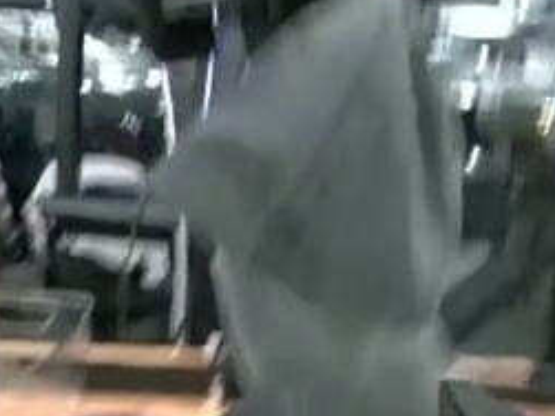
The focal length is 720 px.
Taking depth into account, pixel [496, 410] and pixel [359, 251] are 0.16 meters apart.
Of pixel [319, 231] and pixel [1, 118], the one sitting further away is pixel [1, 118].
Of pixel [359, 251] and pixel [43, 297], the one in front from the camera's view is pixel [359, 251].
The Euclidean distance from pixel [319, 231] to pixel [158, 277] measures 1.13 meters.
